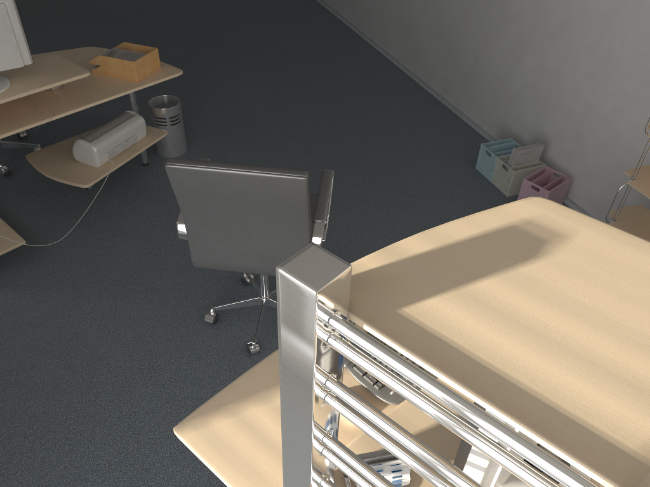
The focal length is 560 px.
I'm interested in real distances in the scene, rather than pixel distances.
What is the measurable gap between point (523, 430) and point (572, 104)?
126 inches

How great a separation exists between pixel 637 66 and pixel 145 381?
9.56 ft

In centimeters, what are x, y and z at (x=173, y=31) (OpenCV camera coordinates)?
(-156, -219, 580)

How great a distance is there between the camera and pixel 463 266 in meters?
0.89

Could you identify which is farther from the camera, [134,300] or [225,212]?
[134,300]

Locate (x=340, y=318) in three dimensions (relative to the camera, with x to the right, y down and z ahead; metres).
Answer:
(0.02, 0.10, 0.77)

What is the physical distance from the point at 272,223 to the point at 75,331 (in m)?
1.25

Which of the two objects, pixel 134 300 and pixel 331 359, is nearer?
pixel 331 359

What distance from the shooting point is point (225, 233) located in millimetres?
2165

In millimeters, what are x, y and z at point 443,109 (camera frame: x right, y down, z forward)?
(968, -1098, 4605)

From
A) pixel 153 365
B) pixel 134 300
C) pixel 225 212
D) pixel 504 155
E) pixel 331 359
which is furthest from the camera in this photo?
pixel 504 155

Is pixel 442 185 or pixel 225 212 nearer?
pixel 225 212

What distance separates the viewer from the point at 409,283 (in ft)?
2.81

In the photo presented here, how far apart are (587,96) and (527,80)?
0.52 metres

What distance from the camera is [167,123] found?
3.73 m

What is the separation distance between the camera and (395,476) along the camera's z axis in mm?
1115

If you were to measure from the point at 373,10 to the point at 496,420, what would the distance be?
5.49 meters

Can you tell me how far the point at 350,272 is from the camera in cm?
75

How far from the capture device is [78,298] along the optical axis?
112 inches

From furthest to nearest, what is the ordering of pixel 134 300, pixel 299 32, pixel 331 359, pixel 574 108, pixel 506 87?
pixel 299 32
pixel 506 87
pixel 574 108
pixel 134 300
pixel 331 359

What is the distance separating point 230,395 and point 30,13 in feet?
20.0

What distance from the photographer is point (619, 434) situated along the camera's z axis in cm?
67

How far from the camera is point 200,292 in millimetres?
2897
